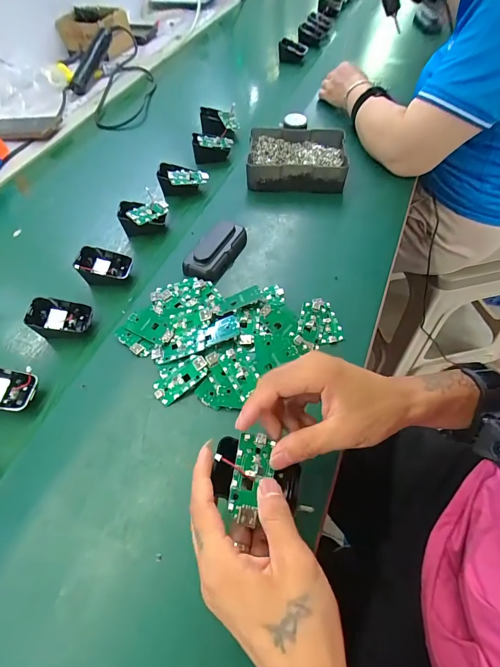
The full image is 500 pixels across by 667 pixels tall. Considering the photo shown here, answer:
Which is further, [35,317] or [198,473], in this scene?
[35,317]

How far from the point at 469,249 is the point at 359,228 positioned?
1.123 feet

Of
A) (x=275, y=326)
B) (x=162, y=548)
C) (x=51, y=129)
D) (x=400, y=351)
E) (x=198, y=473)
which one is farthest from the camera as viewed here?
(x=400, y=351)

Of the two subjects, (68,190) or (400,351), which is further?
(400,351)

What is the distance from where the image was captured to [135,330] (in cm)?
42.5

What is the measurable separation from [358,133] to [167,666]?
2.520 ft

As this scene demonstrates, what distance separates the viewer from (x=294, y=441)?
26.6cm

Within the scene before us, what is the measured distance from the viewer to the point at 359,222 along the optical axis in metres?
0.534

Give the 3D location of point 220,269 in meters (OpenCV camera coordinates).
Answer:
(-0.039, -0.087, 0.479)

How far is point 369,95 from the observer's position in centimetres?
62.7

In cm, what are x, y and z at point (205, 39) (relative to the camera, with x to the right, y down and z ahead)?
(-14.2, -94.3, 113.3)

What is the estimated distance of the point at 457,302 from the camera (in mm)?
851

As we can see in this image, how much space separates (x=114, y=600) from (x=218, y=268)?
1.203 ft

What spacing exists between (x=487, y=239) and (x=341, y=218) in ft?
1.240

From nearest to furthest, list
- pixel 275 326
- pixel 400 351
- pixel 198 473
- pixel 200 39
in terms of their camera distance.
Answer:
pixel 198 473, pixel 275 326, pixel 400 351, pixel 200 39

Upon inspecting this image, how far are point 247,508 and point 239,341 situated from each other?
0.634ft

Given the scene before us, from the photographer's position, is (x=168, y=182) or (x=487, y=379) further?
(x=168, y=182)

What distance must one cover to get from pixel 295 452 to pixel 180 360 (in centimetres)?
18.3

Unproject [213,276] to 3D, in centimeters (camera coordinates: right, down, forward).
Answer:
(-4.8, -7.7, 47.4)

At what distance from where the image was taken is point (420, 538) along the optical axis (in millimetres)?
467

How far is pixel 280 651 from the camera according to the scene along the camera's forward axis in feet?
0.617

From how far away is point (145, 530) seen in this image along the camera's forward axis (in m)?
0.316

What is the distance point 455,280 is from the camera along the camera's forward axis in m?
0.808
